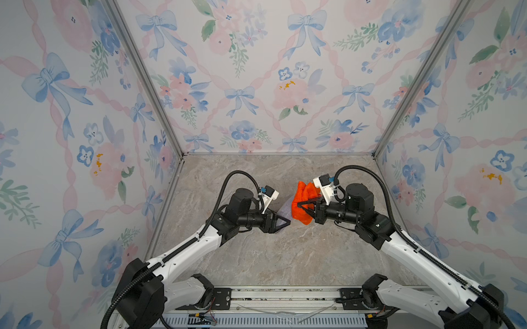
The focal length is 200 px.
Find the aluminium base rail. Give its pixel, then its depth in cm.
(260, 307), 74.7 cm
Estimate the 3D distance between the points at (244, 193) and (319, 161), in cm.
70.2
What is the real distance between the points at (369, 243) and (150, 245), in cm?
90.4
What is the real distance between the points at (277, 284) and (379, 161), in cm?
94.9
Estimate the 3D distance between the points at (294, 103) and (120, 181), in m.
0.829
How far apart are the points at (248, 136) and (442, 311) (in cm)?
102.3
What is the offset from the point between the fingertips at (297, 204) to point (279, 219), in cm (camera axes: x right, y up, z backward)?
-5.7, -6.5, -5.9
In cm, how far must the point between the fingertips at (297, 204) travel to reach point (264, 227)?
13.8
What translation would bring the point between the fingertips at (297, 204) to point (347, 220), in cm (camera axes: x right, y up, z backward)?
13.5, -3.7, 8.9
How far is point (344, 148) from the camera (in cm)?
125.2
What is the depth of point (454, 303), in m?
0.414
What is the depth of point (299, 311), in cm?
73.8
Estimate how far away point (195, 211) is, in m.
0.994
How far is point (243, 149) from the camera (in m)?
1.247
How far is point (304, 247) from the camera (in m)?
0.884
